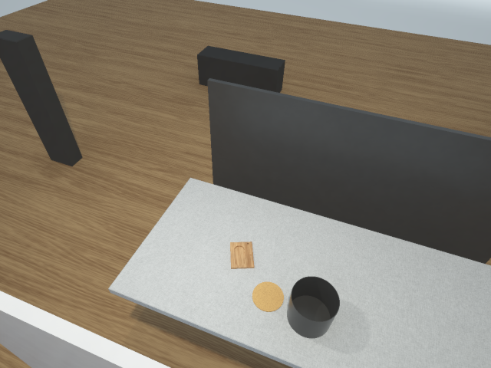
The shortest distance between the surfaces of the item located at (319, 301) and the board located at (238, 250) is 16 cm.
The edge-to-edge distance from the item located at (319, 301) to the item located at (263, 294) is 2 cm.
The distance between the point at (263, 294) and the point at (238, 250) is 18 cm.
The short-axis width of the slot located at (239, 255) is 3 cm.
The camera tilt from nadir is 46°.
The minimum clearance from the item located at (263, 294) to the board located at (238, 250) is 6 cm.
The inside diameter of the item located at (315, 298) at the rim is 13 cm.
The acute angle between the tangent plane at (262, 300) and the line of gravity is 90°.
